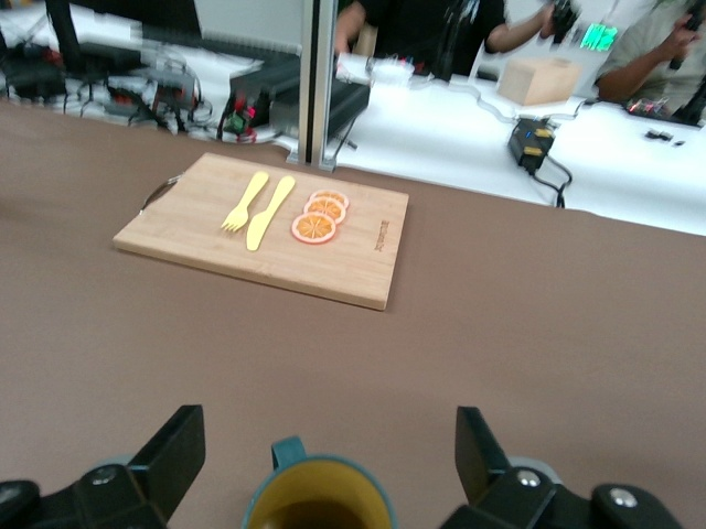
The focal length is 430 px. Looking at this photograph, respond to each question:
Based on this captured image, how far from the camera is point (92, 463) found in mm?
320

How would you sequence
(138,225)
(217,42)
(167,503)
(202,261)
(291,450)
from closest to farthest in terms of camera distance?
(167,503), (291,450), (202,261), (138,225), (217,42)

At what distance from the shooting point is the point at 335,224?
1.826 feet

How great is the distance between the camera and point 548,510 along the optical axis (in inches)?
3.75

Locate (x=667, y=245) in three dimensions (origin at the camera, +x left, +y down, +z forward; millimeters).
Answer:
(-481, -37, 654)

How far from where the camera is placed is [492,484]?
10.9cm

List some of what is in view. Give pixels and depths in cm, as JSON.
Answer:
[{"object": "cup", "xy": [320, 501], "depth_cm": 25.5}]

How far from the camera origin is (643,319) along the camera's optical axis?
1.695 ft

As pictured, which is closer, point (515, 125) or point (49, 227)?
point (49, 227)

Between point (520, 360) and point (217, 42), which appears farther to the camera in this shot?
point (217, 42)

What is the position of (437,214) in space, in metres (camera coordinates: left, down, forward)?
(-0.121, -0.083, 0.643)

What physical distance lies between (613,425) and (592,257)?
282mm

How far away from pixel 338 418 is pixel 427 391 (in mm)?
90

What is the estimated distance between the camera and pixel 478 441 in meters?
0.122

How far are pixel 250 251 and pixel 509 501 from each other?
1.458 ft

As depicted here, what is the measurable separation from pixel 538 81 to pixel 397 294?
895mm

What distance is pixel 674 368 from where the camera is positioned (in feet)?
1.513

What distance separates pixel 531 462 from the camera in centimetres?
36.0
